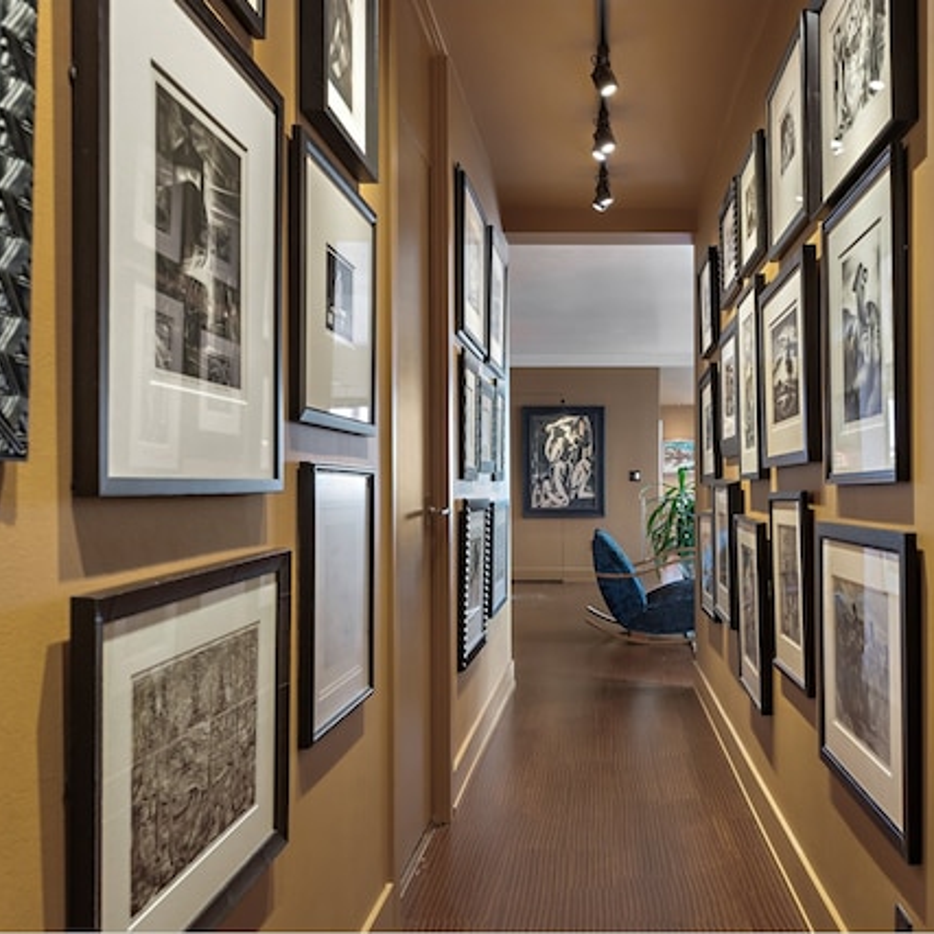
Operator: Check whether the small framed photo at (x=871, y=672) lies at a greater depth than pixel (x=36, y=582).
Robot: Yep
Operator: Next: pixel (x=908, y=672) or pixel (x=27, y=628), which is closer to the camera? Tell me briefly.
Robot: Pixel (x=27, y=628) is closer.
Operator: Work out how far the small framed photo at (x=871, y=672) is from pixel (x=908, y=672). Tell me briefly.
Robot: Around 16.4 centimetres.
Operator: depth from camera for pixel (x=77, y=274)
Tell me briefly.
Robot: About 104.9 centimetres from the camera.
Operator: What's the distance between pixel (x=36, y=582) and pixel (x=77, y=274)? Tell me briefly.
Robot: Approximately 32.9 centimetres.
